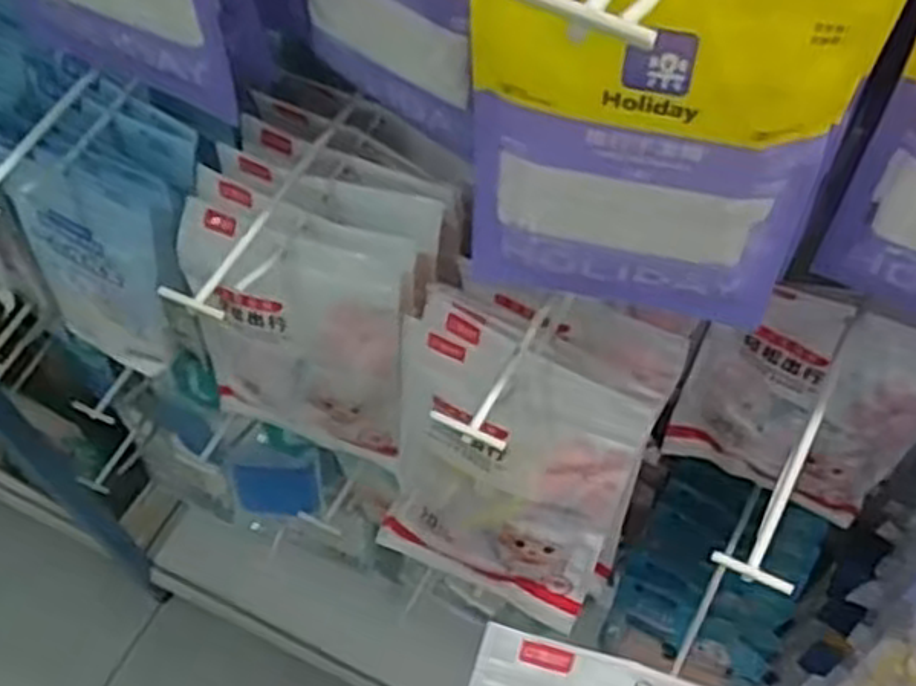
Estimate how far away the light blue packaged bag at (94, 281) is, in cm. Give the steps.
Edge pixels: (55, 162), (150, 377)
Physical span ≈ 17.1 cm
Span in the image = sqrt((150 - 55)^2 + (377 - 162)^2) = 235 px
Focal length ≈ 1020 px
Distance = focal length * physical span / span in the image = 1020 * 17.1 / 235 = 74.2 cm
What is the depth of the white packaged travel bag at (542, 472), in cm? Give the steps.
Edge pixels: (401, 428), (620, 520)
Physical span ≈ 15.5 cm
Span in the image = sqrt((620 - 401)^2 + (520 - 428)^2) = 238 px
Distance = focal length * physical span / span in the image = 1020 * 15.5 / 238 = 66.4 cm
